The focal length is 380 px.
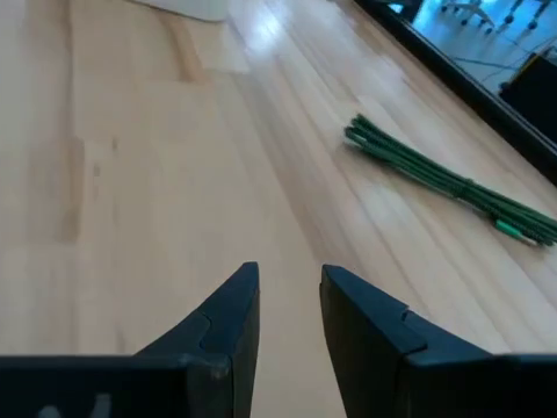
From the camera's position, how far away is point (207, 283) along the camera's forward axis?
16.5 centimetres

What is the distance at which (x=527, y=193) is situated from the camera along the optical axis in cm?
32.5

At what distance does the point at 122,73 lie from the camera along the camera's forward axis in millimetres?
252

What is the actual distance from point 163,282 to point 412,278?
133mm

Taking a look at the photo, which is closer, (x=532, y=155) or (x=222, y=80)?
(x=222, y=80)

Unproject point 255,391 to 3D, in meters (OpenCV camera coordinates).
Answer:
(-0.009, 0.069, 0.140)

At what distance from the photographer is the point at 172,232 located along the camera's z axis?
17.7cm

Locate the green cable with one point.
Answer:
[458,184]

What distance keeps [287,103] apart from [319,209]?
0.112 metres

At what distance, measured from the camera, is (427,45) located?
474 mm

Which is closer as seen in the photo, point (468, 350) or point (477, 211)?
point (468, 350)

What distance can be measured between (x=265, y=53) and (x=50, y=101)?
19.8cm

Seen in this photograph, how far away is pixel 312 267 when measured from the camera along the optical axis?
19.1 centimetres

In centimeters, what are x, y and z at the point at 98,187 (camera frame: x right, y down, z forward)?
(-8.9, -1.0, 18.0)

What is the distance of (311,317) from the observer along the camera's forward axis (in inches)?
6.73

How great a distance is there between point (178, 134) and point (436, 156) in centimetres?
21.1

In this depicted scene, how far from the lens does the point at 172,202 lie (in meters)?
0.190

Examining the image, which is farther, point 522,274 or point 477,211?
point 477,211
